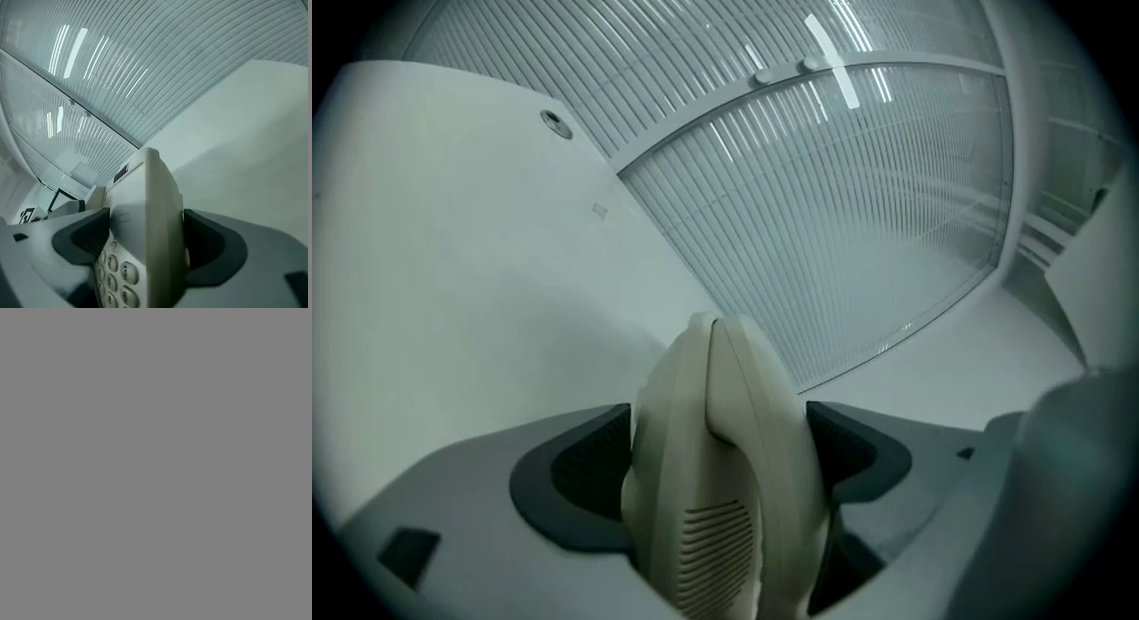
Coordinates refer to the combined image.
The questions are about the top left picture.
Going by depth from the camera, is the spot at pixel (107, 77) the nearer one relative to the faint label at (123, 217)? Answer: Nope.
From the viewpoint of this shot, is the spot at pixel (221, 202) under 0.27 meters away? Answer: Yep.
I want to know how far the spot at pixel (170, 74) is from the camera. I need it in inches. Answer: 12.2 inches.
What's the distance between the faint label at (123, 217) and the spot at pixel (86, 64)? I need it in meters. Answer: 0.539 meters.
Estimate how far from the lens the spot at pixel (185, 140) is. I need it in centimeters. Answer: 26.7 centimeters.
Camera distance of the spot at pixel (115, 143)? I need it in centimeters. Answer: 57.3 centimeters.
